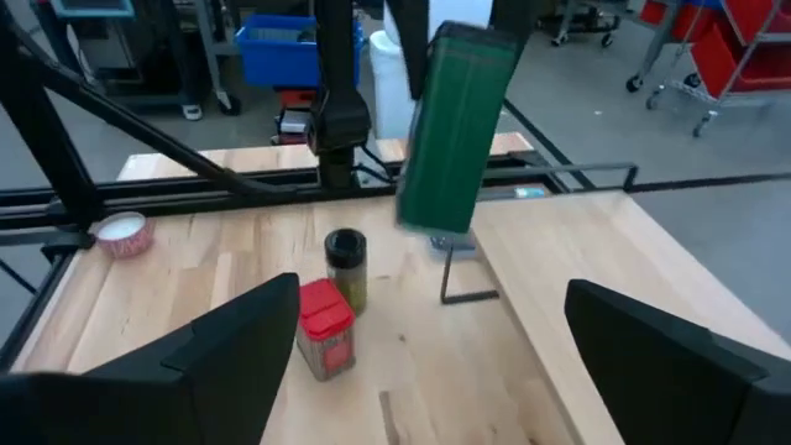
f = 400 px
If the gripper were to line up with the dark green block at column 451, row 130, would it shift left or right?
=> right
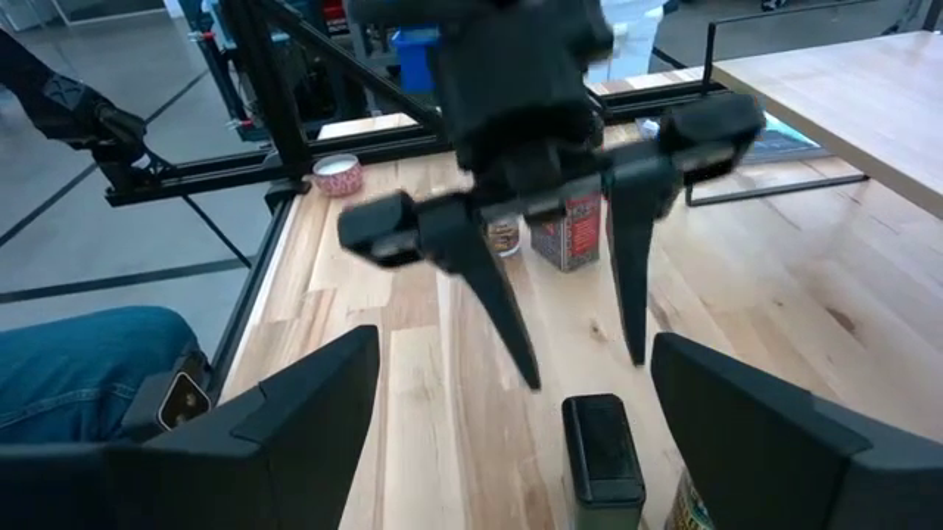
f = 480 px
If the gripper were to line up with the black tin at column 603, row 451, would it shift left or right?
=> right
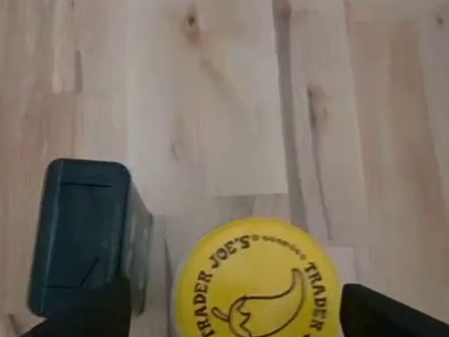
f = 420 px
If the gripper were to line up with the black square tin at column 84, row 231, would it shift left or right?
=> left
